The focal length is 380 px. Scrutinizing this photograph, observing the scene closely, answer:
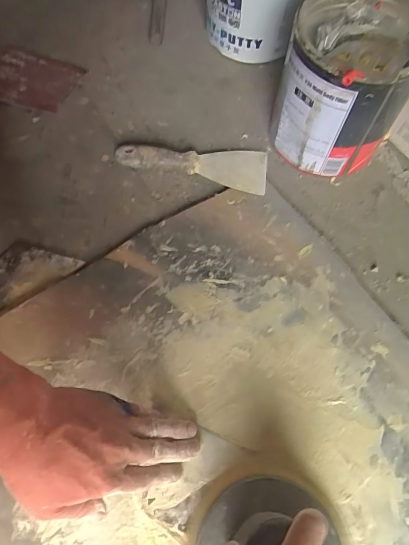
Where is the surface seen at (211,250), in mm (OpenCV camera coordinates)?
(9, -27, 452)

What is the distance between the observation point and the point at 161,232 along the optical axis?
0.463m

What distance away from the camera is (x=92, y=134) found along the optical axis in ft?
1.714

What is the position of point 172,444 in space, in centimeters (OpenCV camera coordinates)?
(-3.0, 16.2, 35.6)

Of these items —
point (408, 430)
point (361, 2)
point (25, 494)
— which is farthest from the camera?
point (361, 2)

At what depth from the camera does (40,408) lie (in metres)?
0.276

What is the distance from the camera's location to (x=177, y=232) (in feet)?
1.516

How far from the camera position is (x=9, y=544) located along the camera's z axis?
339 millimetres

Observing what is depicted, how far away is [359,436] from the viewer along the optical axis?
0.376 m

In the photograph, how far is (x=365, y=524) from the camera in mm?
346

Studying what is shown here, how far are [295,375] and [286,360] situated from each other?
0.71 inches

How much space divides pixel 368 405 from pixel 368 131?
0.307m

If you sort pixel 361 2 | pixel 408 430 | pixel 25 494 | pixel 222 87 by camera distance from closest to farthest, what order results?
pixel 25 494, pixel 408 430, pixel 361 2, pixel 222 87

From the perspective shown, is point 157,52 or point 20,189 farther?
point 157,52

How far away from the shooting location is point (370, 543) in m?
0.341

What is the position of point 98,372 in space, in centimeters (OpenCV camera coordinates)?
(-11.1, 10.4, 39.7)

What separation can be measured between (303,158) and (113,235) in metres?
0.264

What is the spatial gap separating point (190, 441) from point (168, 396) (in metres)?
0.049

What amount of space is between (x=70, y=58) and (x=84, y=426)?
54.0 cm

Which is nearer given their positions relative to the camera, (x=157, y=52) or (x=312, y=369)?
(x=312, y=369)

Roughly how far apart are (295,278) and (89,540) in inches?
12.92

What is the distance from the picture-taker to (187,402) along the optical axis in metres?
0.385

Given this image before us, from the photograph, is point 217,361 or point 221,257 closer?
point 217,361
